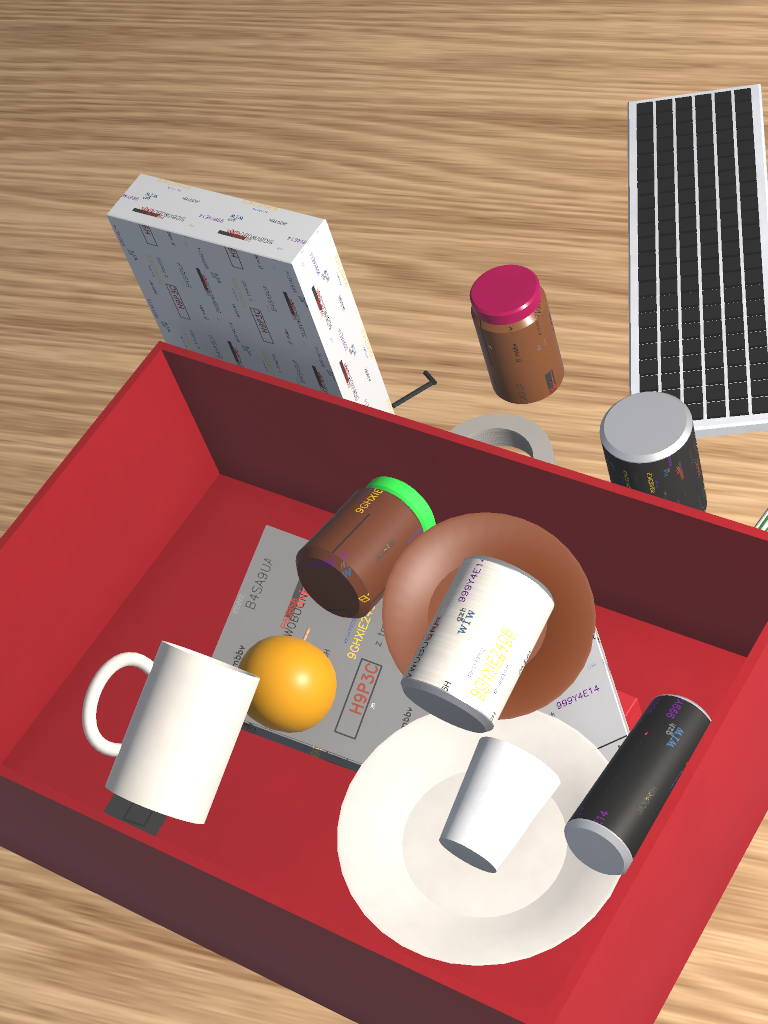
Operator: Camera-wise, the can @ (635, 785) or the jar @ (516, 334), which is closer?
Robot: The can, I think.
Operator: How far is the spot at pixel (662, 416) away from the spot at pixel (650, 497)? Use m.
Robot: Around 0.14 meters.
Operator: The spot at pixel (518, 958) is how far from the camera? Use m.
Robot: It's about 1.38 meters away.
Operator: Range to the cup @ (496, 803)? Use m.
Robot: Approximately 1.41 meters.
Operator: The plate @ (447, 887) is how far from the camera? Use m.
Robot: Somewhere near 1.44 meters.
